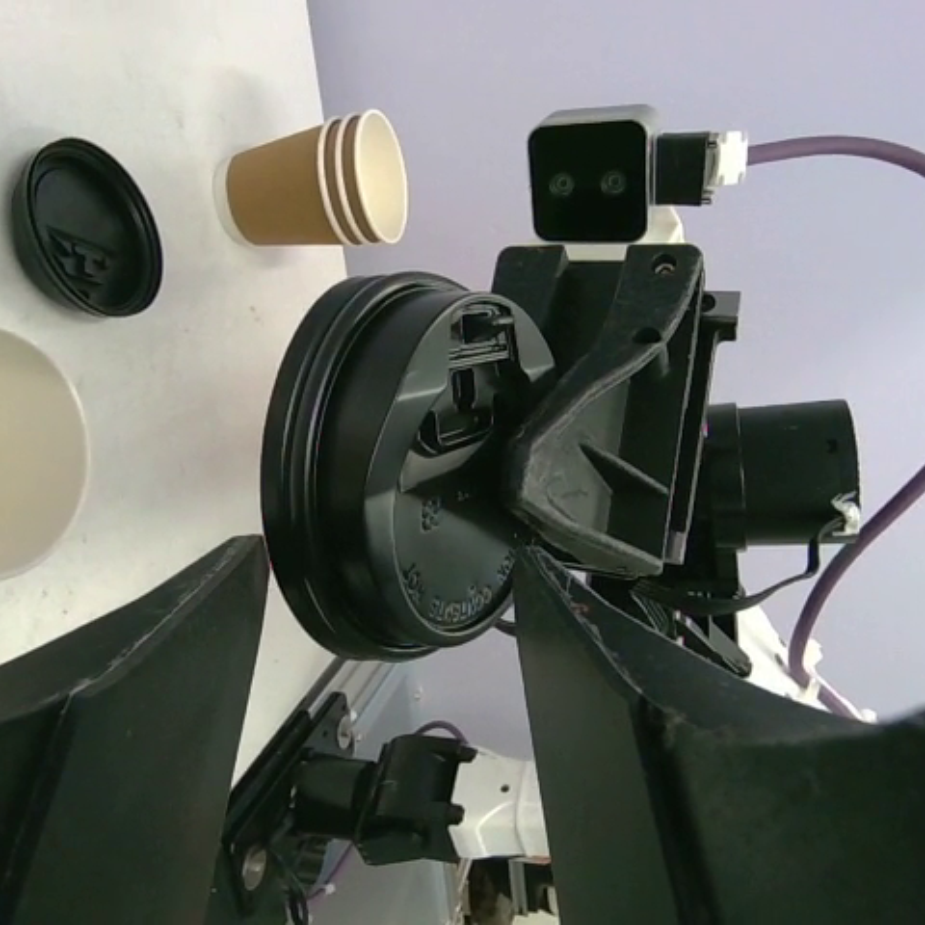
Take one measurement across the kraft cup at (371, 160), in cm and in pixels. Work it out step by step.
Actual size ≈ 8.4 cm
Opposite edges: (363, 113), (387, 244)
Size in pixels = √((387 − 363)² + (244 − 113)²) = 133 px
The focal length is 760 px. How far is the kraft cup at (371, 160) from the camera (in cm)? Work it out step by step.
Distance = focal length × actual size ÷ size in pixels = 760 × 8.4 ÷ 133 = 48.0 cm
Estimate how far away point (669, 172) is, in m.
0.249
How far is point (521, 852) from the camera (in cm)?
52.8
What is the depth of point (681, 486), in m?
0.233
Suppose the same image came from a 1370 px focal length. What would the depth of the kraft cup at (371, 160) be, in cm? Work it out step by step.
Distance = focal length × actual size ÷ size in pixels = 1370 × 8.4 ÷ 133 = 86.5 cm
